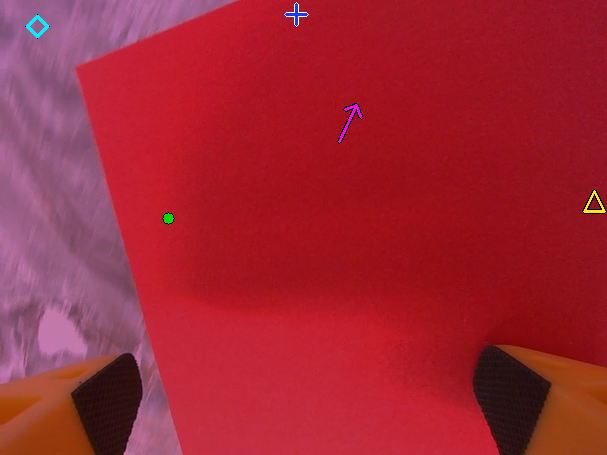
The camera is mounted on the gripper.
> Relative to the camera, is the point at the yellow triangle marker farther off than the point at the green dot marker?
no
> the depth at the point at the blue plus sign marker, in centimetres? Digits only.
8.8
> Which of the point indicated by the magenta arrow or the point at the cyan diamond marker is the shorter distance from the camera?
point indicated by the magenta arrow
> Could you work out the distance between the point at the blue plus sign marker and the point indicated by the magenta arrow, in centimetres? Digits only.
2.6
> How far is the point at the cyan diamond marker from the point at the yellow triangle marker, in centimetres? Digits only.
15.9
